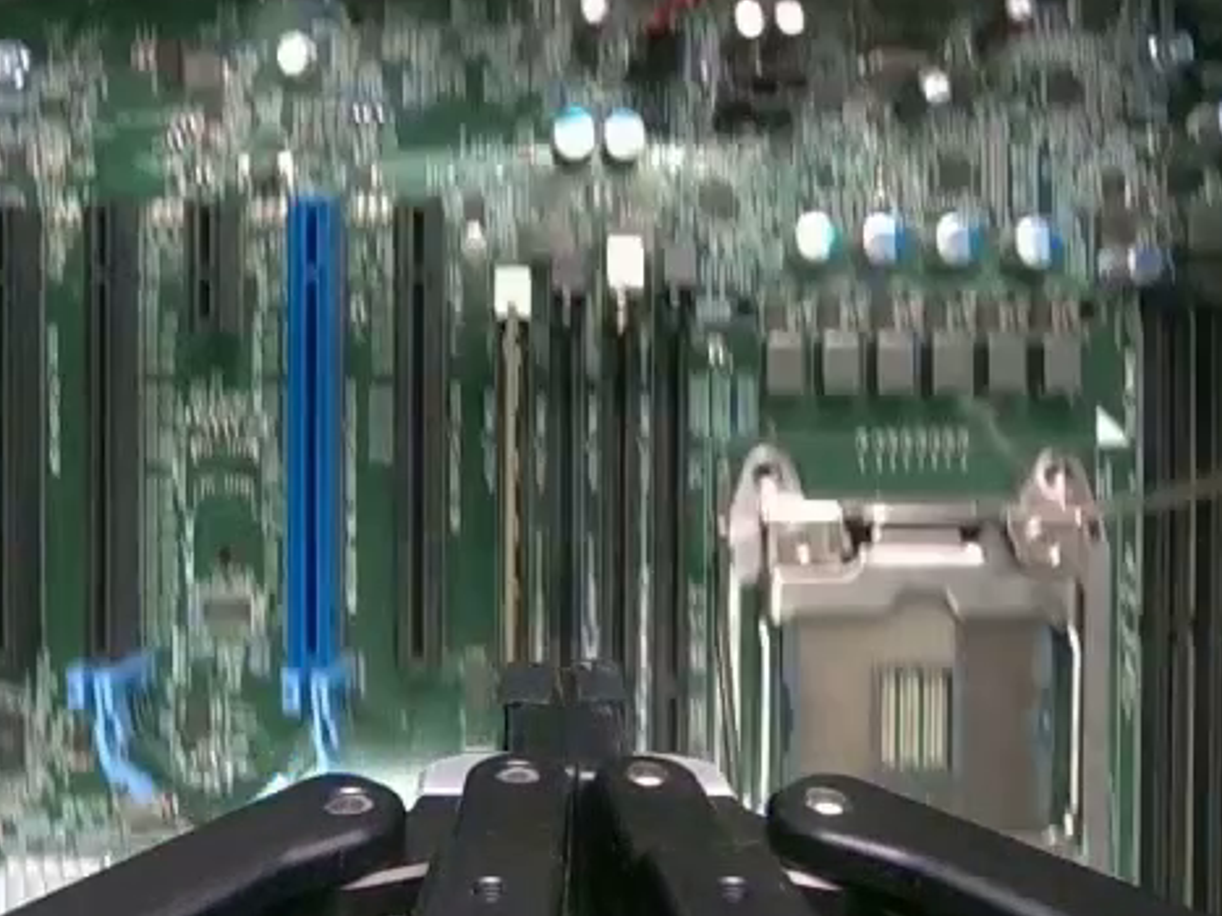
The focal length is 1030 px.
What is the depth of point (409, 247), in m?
0.197
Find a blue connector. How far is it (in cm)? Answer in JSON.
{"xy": [312, 663], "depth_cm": 19.4}
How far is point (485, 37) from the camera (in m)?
0.203
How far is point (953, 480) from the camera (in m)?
0.199
